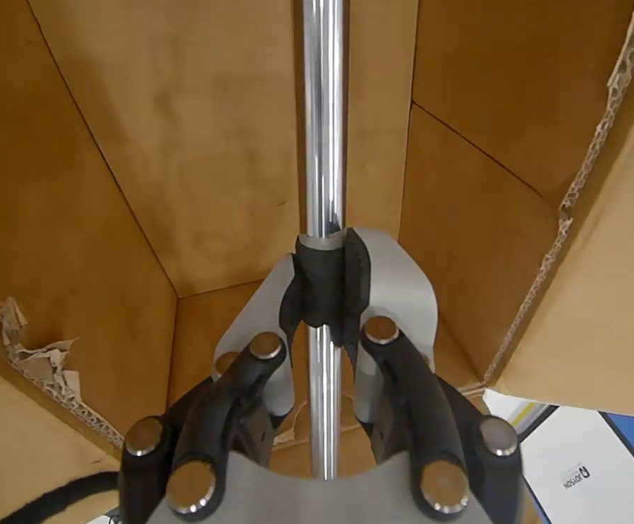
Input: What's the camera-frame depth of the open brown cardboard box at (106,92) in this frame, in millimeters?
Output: Looks like 199 millimeters.
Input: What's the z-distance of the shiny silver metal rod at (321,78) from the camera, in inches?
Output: Roughly 3.7 inches from the viewpoint.
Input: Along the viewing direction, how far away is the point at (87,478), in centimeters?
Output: 18.4 centimeters or so.
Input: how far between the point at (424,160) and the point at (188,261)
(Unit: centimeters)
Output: Around 21.2 centimeters, point to point.
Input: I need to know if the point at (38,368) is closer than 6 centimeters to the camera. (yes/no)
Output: No.
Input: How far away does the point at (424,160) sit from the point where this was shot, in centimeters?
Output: 24.4 centimeters.
